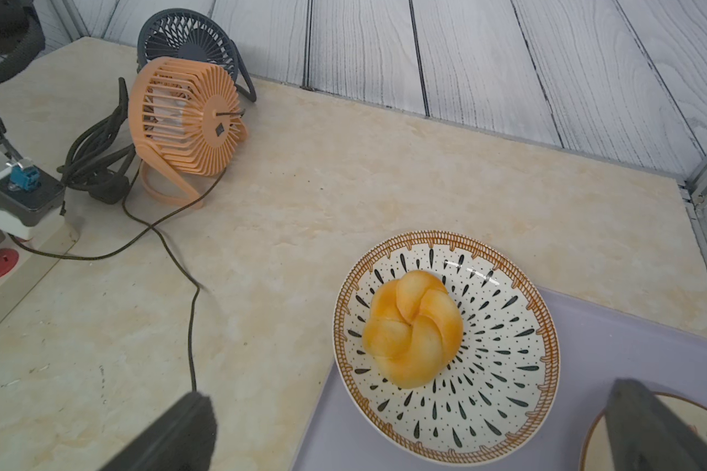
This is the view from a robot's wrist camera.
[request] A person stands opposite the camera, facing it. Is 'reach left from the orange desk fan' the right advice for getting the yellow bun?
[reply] yes
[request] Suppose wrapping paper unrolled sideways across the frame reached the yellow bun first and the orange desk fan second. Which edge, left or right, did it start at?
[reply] right
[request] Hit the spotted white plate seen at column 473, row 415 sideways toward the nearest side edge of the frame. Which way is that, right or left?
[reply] right
